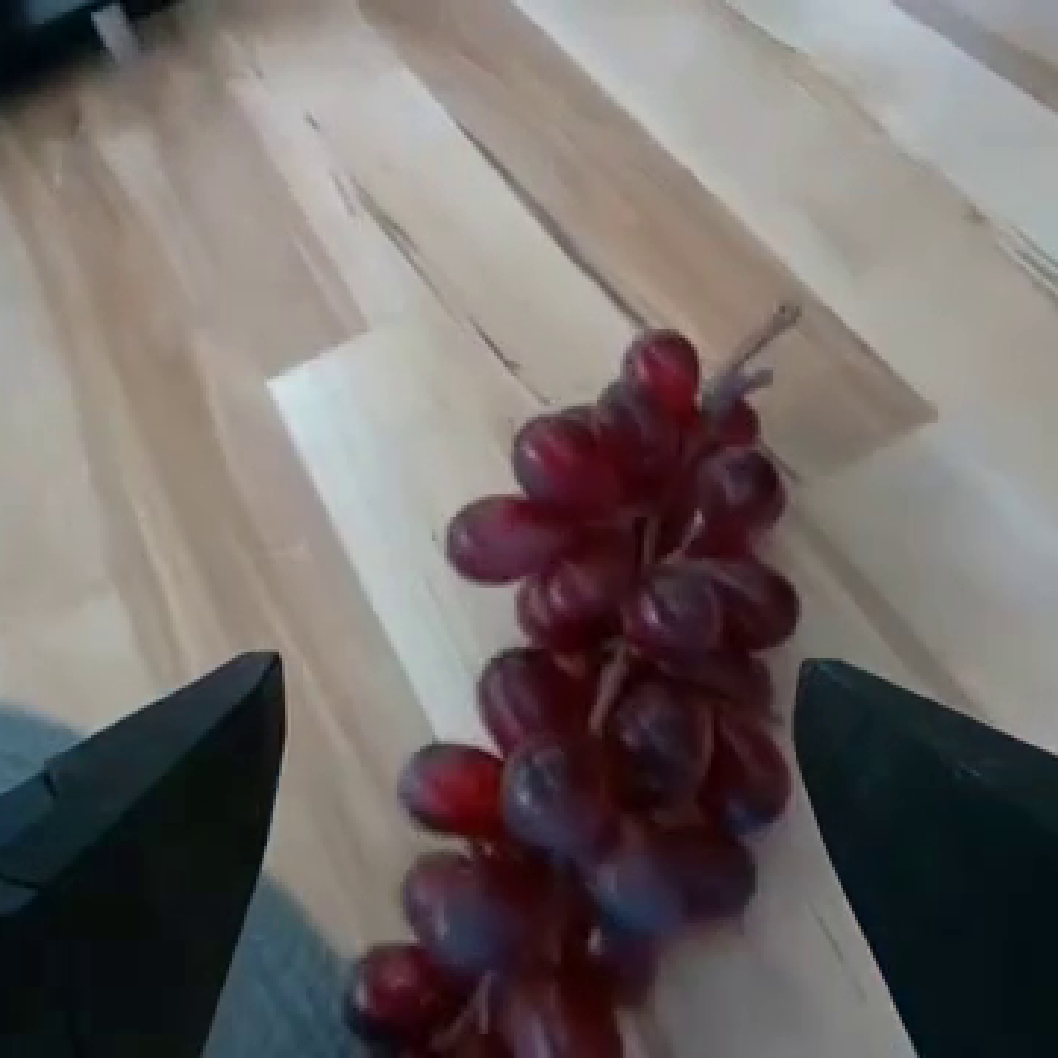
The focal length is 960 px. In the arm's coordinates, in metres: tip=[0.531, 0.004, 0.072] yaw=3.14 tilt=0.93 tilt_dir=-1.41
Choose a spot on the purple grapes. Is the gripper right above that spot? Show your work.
Purple grapes: at (621, 692)
Going straight down, the gripper lands at: (600, 805)
Offset right in the picture ≈ 0.005 m
Offset up in the picture ≈ 0.021 m
Picture right, in the arm's axes = (cos(yaw), sin(yaw)) = (cos(3.14), sin(3.14)) = (-1.000, 0.002)
Picture up, in the arm's axes = (-sin(yaw), cos(yaw)) = (-0.002, -1.000)
Move = offset right × picture right + offset up × picture up = 0.005 × (-1.000, 0.002) + 0.021 × (-0.002, -1.000) = (-0.005, -0.021) m
New position = tip + move = (0.531, 0.004) + (-0.005, -0.021) = (0.526, -0.017) m
Distance to move = √((-0.005)² + (-0.021)²) = 0.022 m
Lined up (within 0.02 m)? 0.022 ≥ 0.02, so no
